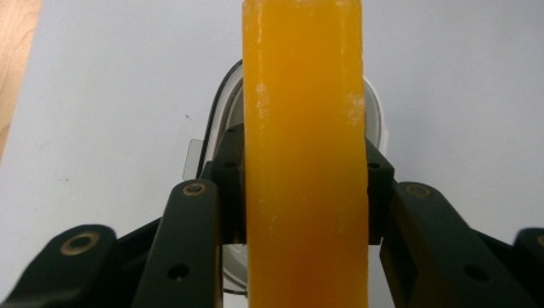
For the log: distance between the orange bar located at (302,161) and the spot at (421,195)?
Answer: It comes to 33 millimeters.
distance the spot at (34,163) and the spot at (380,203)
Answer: About 242 millimeters apart.
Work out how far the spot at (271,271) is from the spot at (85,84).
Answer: Roughly 207 millimeters.
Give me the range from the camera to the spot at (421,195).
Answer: The spot at (421,195) sits about 74 millimeters away.
